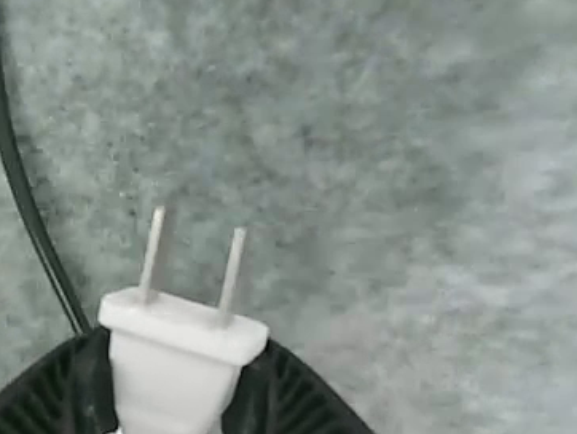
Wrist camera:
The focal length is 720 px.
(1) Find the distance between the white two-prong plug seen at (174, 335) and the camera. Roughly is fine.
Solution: 5in
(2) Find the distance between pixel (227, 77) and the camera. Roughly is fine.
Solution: 6in
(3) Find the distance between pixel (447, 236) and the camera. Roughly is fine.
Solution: 7in
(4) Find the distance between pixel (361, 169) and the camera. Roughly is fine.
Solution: 7in
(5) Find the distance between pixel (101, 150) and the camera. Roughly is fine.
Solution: 6in
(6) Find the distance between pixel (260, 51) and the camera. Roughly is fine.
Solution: 6in
